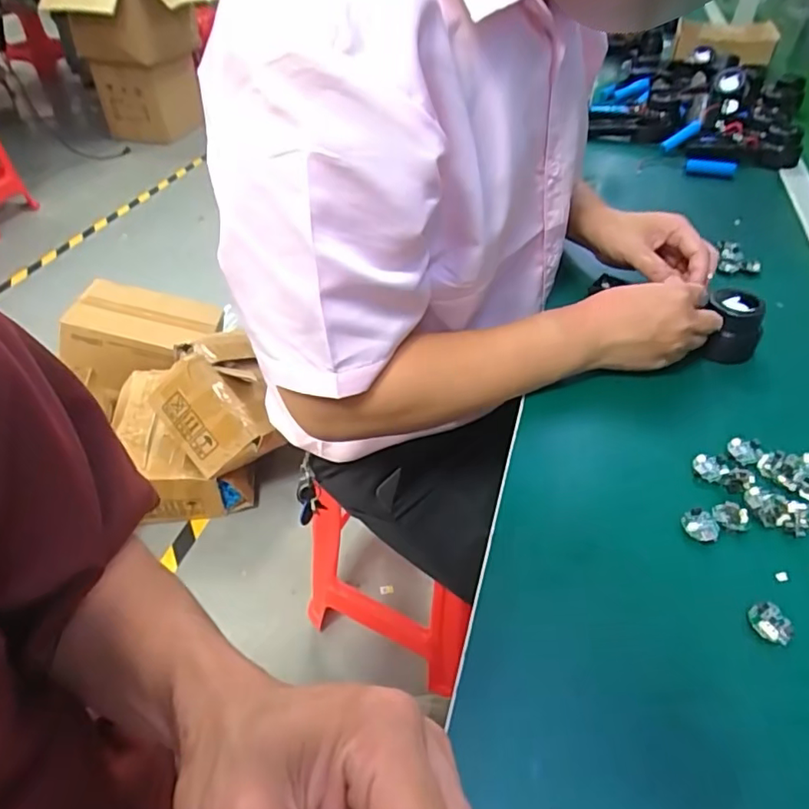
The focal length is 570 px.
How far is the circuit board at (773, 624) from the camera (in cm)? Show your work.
Edge pixels: (754, 604), (787, 645)
Physical span ≈ 3.2 cm
Apparent span = √((787 - 754)² + (645 - 604)²) = 53 px
Distance = focal length · physical span / apparent span = 570 · 3.2 / 53 = 34.4 cm
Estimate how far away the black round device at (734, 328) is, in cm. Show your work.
Edge pixels: (732, 288), (732, 364)
Physical span ≈ 7.2 cm
Apparent span = 364 - 288 = 76 px
Distance = focal length · physical span / apparent span = 570 · 7.2 / 76 = 54.0 cm
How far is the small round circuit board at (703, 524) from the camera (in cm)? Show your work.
Edge pixels: (681, 526), (719, 526)
Physical span ≈ 2.6 cm
Apparent span = 719 - 681 = 38 px
Distance = focal length · physical span / apparent span = 570 · 2.6 / 38 = 39.0 cm
